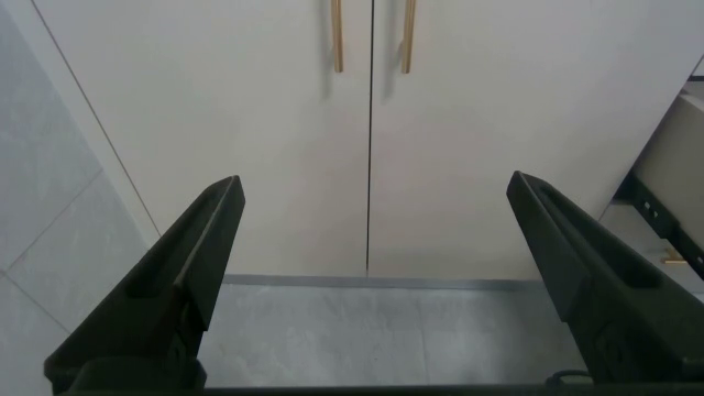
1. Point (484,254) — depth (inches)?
27.4 in.
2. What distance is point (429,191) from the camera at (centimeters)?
58.3 cm.
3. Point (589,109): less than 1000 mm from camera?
Yes.
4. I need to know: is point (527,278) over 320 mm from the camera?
Yes.
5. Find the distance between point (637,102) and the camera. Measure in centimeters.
47.3 cm.
